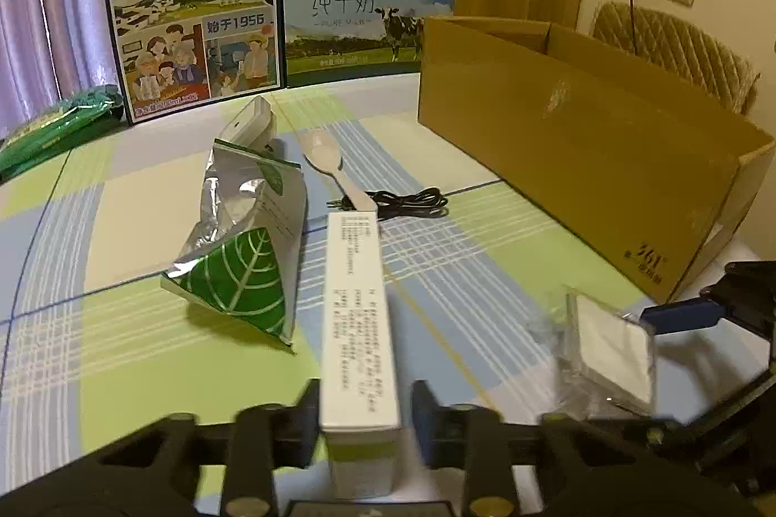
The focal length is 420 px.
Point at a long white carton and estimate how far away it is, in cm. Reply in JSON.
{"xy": [359, 403], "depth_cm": 12.7}
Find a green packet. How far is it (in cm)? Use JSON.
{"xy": [76, 120], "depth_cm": 40.0}
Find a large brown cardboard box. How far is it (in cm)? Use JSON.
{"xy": [617, 145], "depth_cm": 24.7}
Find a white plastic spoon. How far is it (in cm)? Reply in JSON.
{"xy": [322, 150], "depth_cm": 38.2}
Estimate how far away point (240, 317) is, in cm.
22.2
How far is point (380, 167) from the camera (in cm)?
38.3
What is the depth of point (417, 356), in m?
0.235
